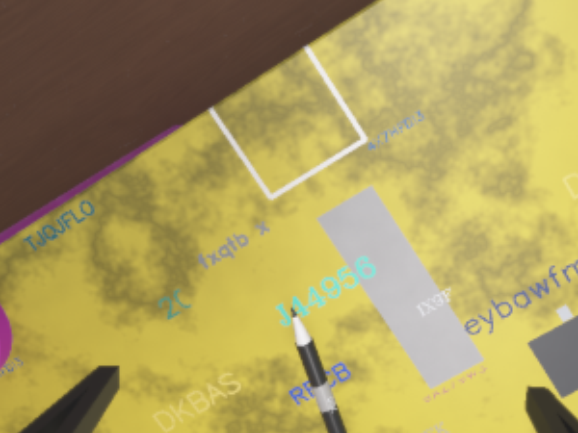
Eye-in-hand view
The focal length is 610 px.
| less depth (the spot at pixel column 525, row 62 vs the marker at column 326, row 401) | the spot at pixel column 525, row 62 |
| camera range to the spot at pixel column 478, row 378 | 470 millimeters |
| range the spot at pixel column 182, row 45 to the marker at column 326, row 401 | 770 millimeters |
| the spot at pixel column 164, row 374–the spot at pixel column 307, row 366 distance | 112 millimeters |
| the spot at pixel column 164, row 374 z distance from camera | 493 millimeters |
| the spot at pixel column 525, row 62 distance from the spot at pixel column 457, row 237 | 132 millimeters |
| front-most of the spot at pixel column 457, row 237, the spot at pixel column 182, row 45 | the spot at pixel column 457, row 237 |
